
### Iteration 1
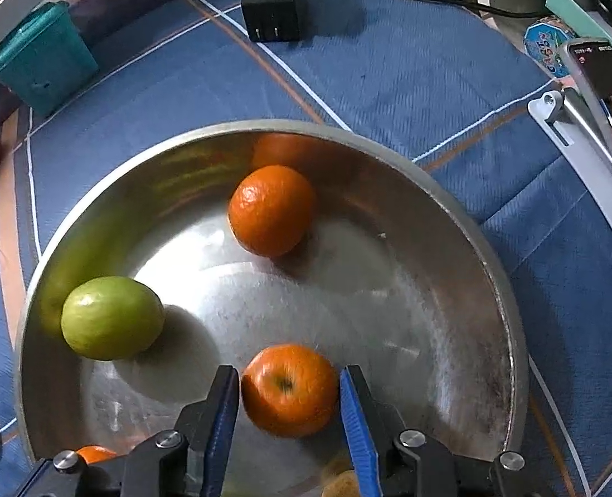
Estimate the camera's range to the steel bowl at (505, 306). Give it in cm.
11.3 centimetres

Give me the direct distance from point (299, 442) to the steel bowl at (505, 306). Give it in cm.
10.3 centimetres

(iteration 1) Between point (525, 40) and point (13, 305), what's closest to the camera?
Point (13, 305)


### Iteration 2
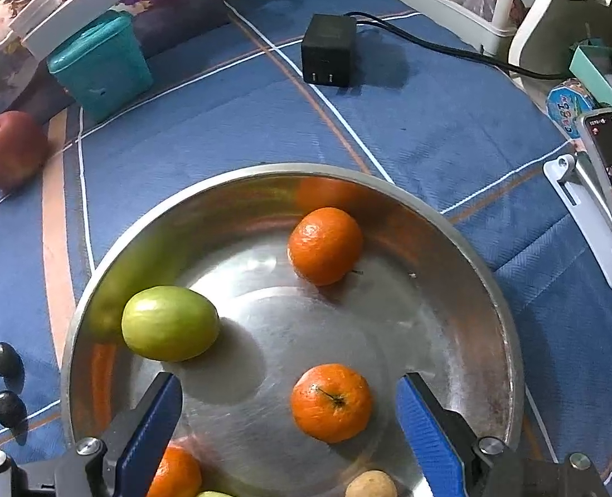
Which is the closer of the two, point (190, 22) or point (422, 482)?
Point (422, 482)

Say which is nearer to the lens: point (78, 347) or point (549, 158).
Point (78, 347)

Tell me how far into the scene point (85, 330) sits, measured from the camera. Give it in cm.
15.5 centimetres


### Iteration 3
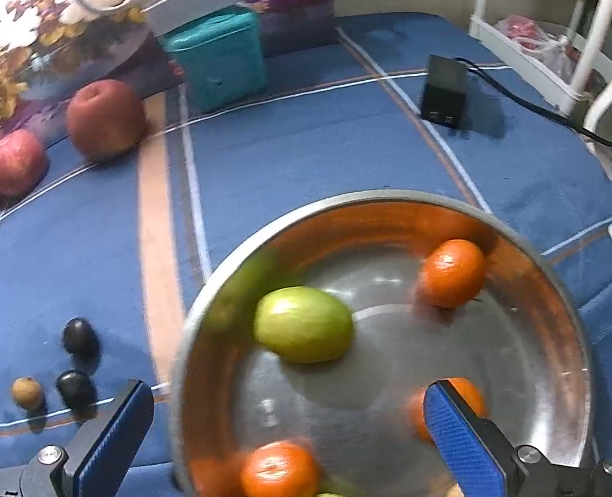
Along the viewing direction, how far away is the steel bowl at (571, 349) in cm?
14.9 centimetres

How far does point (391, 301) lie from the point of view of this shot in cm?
20.0 centimetres

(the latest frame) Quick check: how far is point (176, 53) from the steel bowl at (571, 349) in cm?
35.7 centimetres

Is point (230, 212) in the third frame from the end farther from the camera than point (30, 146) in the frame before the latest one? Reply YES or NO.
NO

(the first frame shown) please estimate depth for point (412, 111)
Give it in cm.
18.9 centimetres

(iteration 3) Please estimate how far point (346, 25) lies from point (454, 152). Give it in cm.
25.8 centimetres

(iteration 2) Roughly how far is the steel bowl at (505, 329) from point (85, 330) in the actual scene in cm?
21.7 centimetres

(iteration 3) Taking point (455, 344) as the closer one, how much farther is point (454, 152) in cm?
7.3 centimetres

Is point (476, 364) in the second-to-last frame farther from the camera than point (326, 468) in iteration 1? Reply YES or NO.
YES

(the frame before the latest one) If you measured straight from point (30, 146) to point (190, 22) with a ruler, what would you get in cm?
21.2 centimetres

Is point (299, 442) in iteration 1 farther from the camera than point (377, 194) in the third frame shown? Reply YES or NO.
NO

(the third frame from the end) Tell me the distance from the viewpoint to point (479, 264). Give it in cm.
12.1 centimetres

